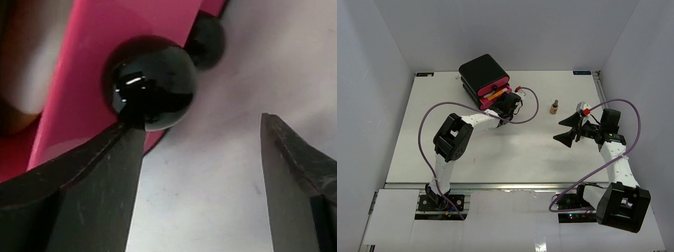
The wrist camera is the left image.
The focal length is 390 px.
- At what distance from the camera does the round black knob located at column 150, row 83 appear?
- Around 126 mm.
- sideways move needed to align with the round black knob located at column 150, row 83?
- 15 mm to the left, approximately.
